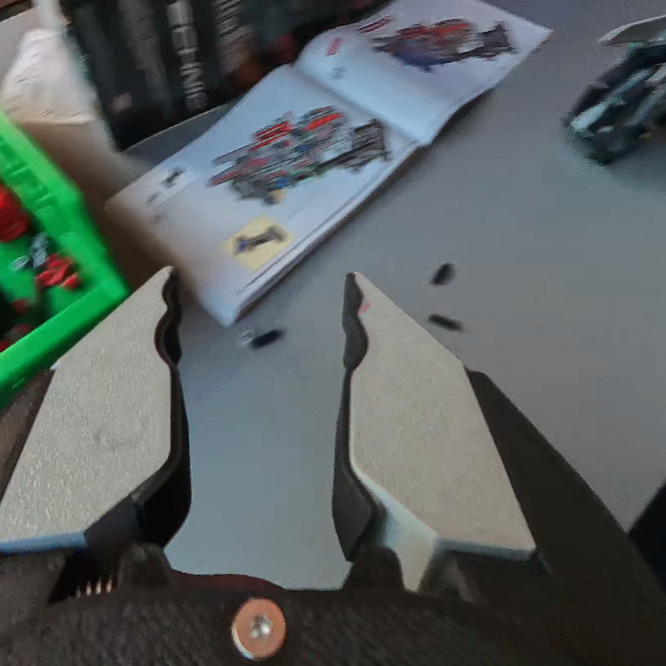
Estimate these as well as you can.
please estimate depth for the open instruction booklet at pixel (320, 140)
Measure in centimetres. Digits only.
31.7

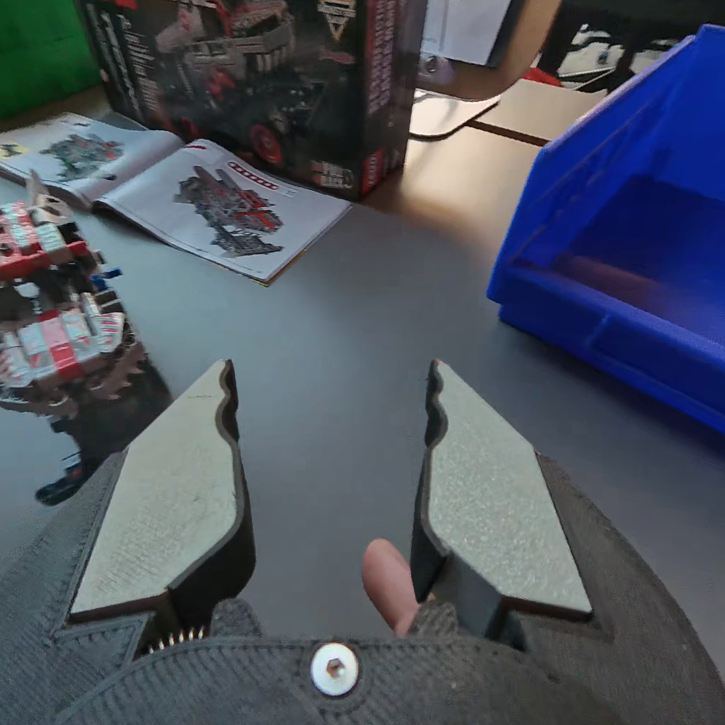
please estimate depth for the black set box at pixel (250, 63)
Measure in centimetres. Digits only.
33.2

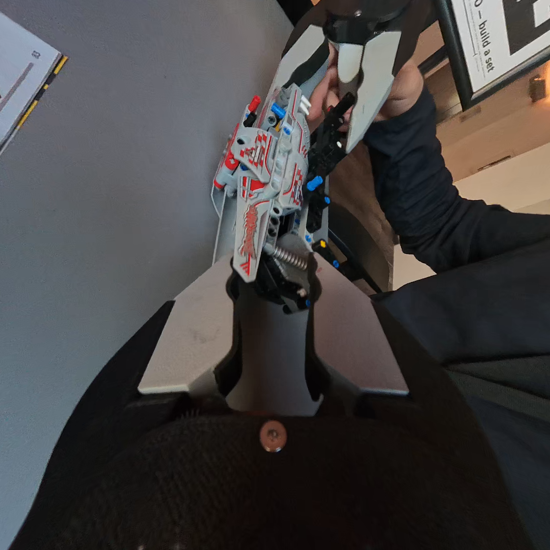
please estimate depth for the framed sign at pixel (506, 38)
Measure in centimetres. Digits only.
44.1

